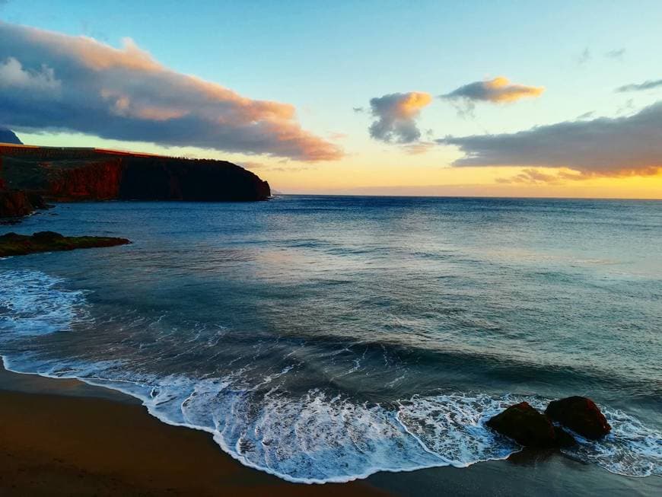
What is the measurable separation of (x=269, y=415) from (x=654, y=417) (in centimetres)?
1088

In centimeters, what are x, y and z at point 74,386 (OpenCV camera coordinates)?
(-785, 421, 1312)

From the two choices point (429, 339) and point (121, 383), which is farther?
point (429, 339)

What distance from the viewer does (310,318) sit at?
2097 cm

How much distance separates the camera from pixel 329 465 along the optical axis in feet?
31.4

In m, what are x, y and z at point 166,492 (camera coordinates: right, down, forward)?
(-3.17, 4.69, 8.27)

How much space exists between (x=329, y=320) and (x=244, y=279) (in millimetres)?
11716

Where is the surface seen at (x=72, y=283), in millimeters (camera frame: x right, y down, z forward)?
(-17069, 2313, 28359)

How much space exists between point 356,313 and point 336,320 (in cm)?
169

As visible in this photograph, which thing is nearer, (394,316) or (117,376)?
(117,376)

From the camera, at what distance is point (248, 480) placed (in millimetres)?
8875

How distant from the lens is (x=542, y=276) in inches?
1275

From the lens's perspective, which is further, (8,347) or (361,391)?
(8,347)

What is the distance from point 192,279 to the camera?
30.2 meters

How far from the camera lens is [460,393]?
13445mm

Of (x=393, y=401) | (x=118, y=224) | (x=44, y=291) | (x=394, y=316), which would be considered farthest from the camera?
(x=118, y=224)

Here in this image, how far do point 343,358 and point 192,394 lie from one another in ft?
18.6

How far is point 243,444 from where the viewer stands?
10258 millimetres

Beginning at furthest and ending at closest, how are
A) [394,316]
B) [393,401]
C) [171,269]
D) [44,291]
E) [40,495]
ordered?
[171,269] > [44,291] > [394,316] > [393,401] > [40,495]

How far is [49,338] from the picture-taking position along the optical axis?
17.7m

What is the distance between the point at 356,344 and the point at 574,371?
7.90m

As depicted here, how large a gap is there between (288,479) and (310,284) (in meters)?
20.1

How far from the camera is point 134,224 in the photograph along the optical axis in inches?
3063
